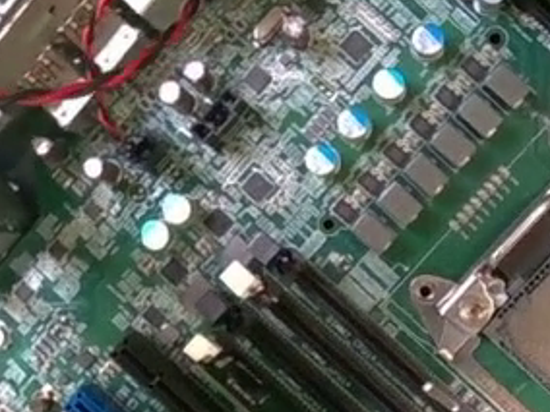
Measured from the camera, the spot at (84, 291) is 224 mm away.
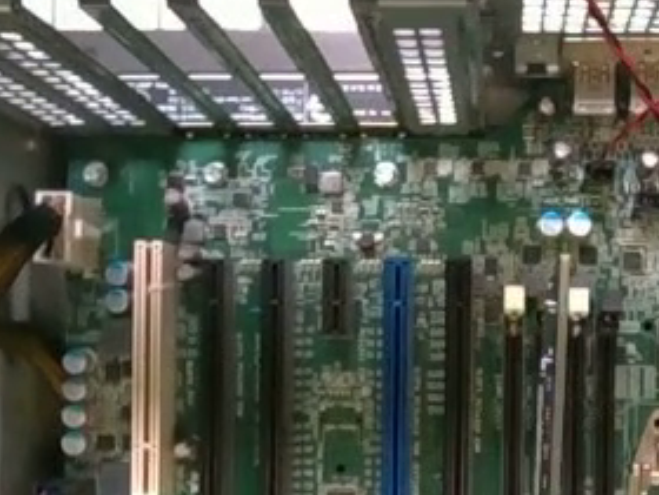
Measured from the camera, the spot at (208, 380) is 316 mm away.
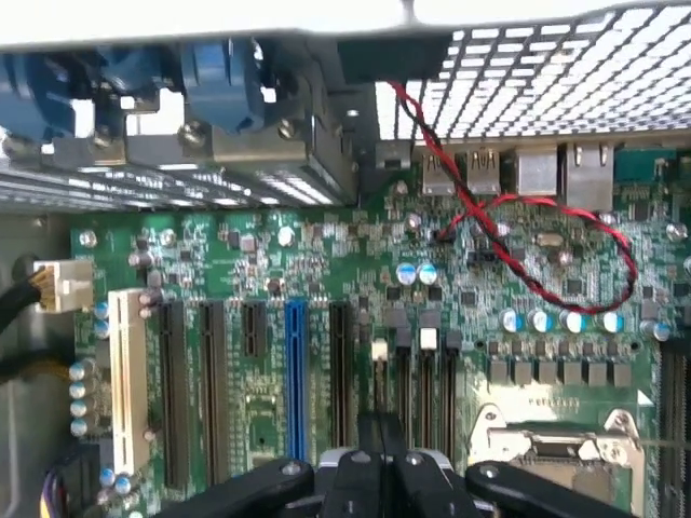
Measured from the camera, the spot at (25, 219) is 194 mm away.
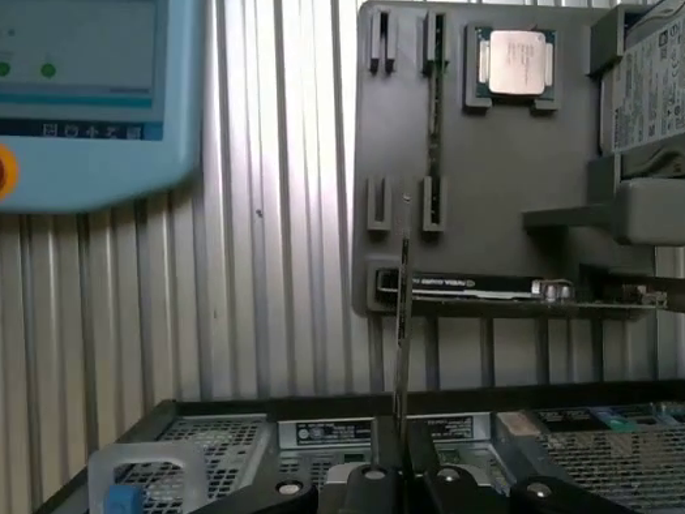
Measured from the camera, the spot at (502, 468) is 312 mm away.
